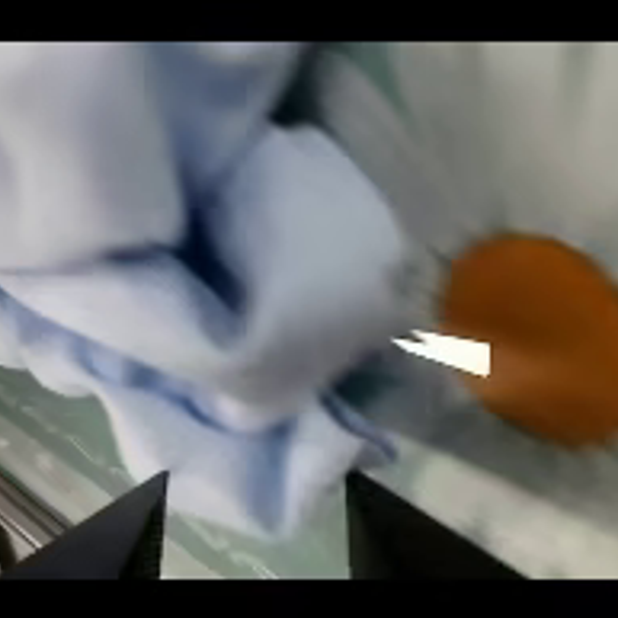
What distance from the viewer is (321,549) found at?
22.2 centimetres

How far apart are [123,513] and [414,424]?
0.222ft

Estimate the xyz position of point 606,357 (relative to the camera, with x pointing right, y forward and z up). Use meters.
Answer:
(0.049, 0.125, -0.008)

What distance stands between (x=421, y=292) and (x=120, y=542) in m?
0.077

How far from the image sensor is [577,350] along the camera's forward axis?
0.420 feet

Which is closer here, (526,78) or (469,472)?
(526,78)

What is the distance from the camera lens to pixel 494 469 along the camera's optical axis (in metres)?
0.155

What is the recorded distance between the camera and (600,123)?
111mm

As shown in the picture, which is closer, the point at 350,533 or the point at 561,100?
the point at 561,100

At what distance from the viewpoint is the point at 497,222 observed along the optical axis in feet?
0.422

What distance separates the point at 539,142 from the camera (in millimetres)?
118

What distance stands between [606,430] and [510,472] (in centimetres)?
2.6

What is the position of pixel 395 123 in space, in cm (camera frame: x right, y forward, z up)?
(1.5, 13.5, 3.3)

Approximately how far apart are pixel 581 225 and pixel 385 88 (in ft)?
0.136

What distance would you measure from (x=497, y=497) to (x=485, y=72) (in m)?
0.087

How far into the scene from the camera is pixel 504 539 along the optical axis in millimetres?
163

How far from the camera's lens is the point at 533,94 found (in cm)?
11.5

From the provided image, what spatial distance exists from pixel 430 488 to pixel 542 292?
6.4 cm

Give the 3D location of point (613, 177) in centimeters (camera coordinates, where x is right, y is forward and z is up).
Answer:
(4.4, 11.2, 1.9)

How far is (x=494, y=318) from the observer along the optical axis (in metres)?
0.137
